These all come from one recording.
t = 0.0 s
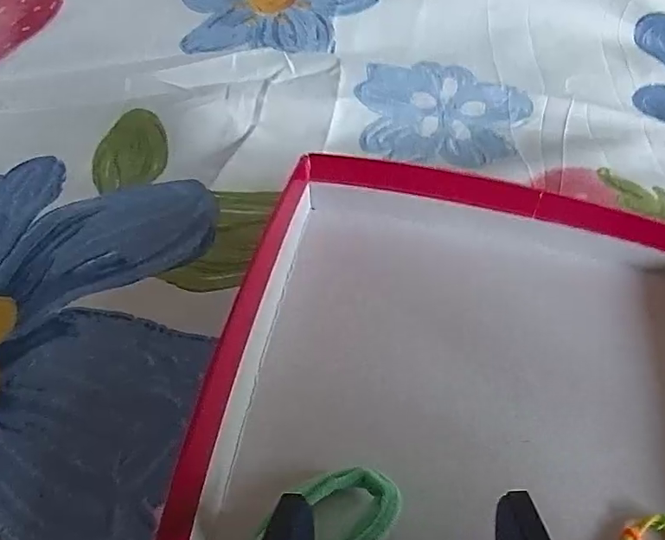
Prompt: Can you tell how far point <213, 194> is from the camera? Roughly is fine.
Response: about 0.26 m

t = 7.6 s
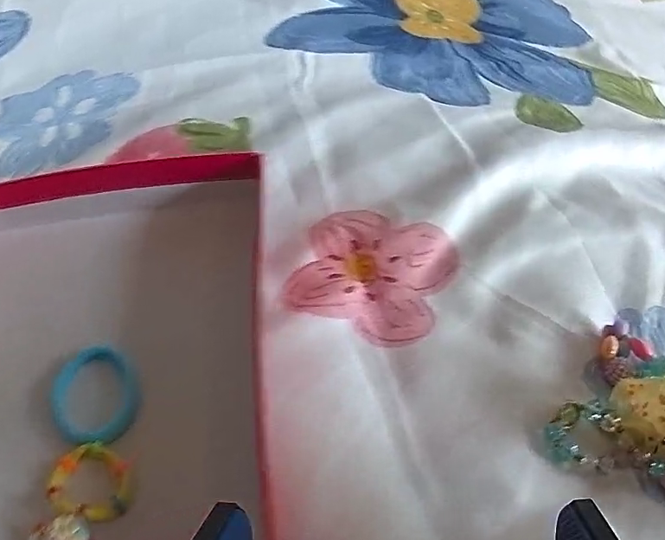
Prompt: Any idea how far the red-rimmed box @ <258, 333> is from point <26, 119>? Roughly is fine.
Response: about 0.29 m

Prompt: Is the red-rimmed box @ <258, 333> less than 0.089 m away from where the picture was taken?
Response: no

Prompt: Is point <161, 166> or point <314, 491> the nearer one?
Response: point <314, 491>

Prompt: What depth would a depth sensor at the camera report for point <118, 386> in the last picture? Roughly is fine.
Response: about 0.19 m

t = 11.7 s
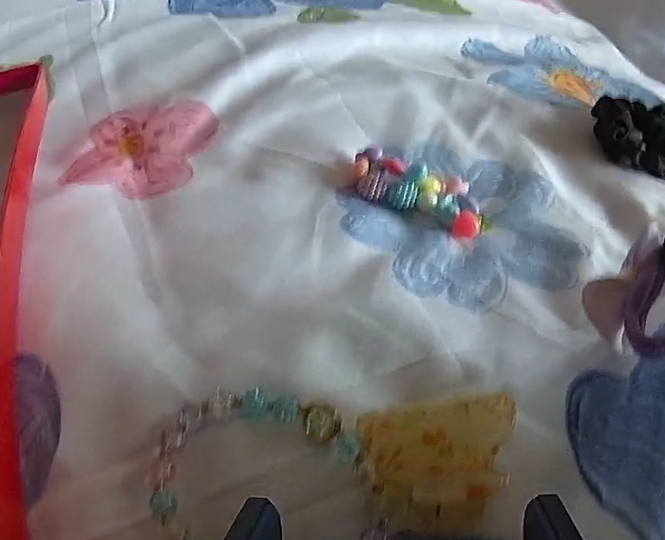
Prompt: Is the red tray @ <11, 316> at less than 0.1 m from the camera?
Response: no

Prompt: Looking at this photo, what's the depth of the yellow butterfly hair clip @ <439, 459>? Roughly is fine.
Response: about 0.15 m

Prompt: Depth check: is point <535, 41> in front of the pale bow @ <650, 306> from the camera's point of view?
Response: no

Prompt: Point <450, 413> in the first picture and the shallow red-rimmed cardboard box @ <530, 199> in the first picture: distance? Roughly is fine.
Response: about 0.10 m

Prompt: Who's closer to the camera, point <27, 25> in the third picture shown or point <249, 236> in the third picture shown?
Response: point <249, 236> in the third picture shown

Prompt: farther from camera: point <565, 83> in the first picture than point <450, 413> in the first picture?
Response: yes

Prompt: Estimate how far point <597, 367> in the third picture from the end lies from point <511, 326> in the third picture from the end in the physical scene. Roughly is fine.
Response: about 0.04 m

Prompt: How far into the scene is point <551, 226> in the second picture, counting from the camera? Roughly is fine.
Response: about 0.26 m

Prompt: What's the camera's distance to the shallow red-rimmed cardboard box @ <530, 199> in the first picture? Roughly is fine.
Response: about 0.21 m

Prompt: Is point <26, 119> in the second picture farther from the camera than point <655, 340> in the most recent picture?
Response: yes

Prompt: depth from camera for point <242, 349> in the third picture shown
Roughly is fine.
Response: about 0.17 m

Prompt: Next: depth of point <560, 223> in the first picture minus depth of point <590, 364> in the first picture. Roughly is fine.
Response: about 0.03 m

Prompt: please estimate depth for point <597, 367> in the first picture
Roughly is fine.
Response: about 0.18 m

